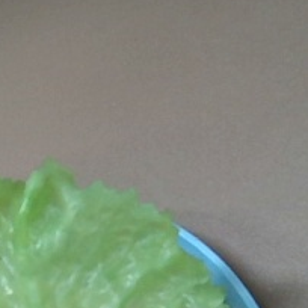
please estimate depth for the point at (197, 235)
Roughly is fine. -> about 10 inches
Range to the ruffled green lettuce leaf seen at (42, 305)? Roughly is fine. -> about 6 inches
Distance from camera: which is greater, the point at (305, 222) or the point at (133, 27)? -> the point at (133, 27)
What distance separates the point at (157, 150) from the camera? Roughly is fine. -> about 11 inches
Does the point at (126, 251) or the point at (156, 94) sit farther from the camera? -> the point at (156, 94)
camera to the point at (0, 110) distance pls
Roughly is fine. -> about 13 inches
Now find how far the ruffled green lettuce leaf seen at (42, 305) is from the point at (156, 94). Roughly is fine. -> about 6 inches
